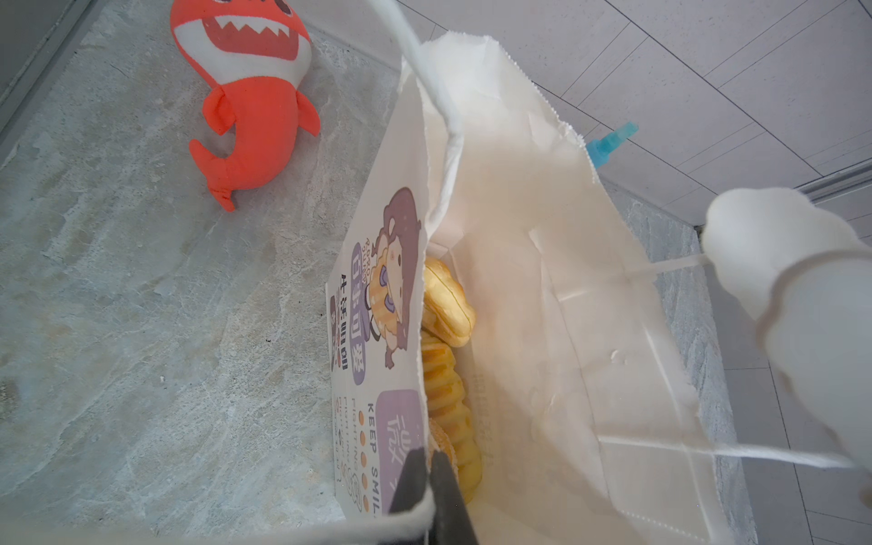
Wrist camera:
[request] Please report the distance between the fingertips and the paper bag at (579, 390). Tell me briefly.
[reply] It's 0.155 m.
[request] Lining up with the red plush shark — what's the left/right and up/down move for the gripper? Tell me briefly.
[reply] 0.167 m left and 0.153 m up, then it's aligned.
[request] Is the red plush shark still farther away than 0.6 m along the line the tool tip is pointing?
[reply] no
